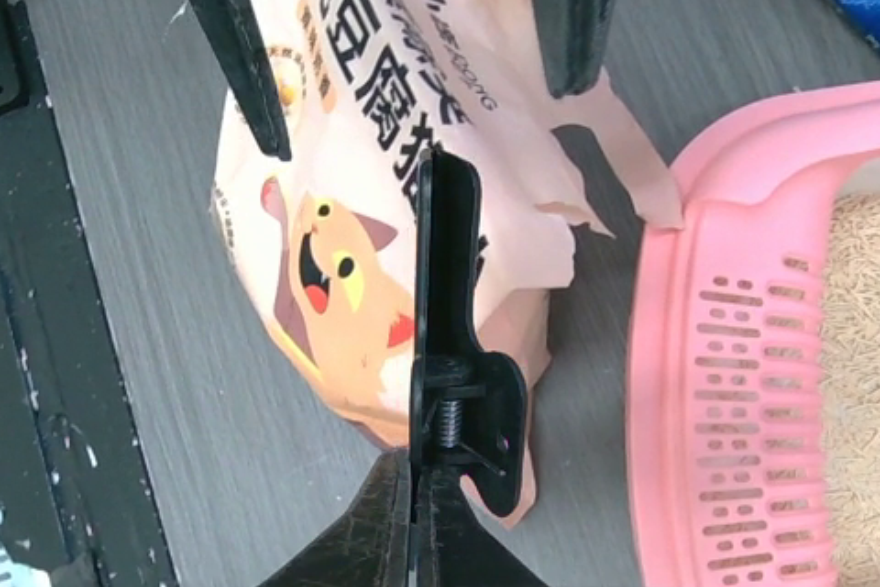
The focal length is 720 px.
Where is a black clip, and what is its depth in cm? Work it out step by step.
Position in the image: (468, 393)
Edges: (466, 475), (474, 168)
Size in the image = sqrt((474 - 466)^2 + (475 - 168)^2) = 307 px
True size: about 6.2 cm
Distance from the camera = focal length * true size / size in the image = 720 * 6.2 / 307 = 14.5 cm
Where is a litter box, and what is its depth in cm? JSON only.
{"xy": [728, 283], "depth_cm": 28.4}
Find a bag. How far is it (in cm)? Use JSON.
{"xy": [402, 50], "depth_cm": 22.9}
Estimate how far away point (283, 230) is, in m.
0.31
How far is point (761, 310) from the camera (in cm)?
28.4
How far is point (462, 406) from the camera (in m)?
0.15
